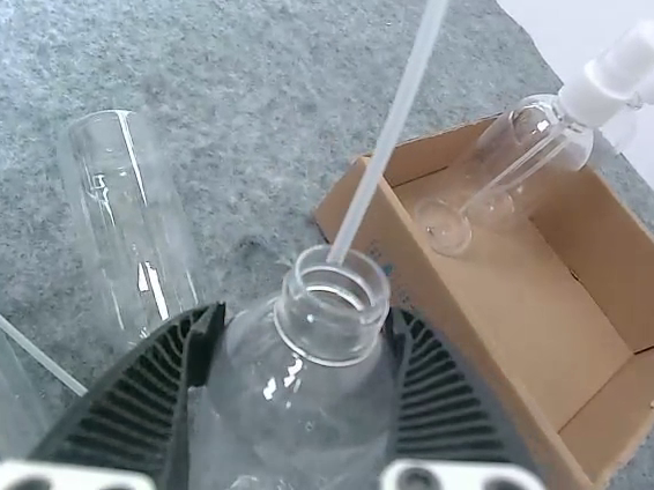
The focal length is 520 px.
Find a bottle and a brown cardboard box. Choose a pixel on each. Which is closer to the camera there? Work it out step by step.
Bottle: at (532, 149), depth ~ 23.2 cm
Brown cardboard box: at (547, 305), depth ~ 30.0 cm
Depths: 23.2 < 30.0
Answer: bottle
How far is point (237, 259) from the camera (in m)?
0.241
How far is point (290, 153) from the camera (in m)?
0.288
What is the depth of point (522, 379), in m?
0.266
